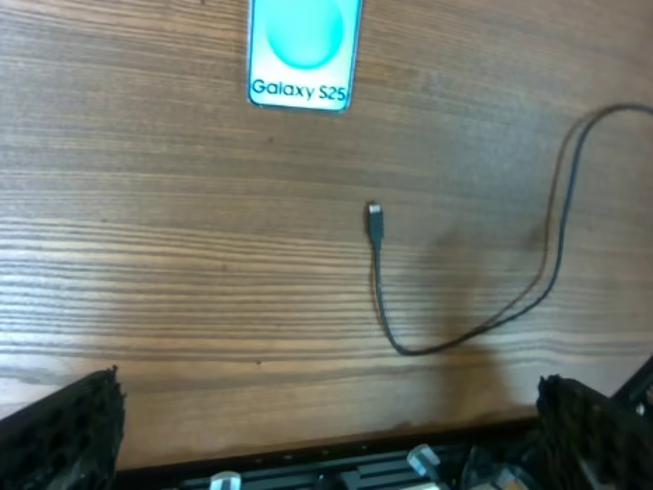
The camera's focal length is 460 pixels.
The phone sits 25.8 centimeters from the gripper's fingertips.
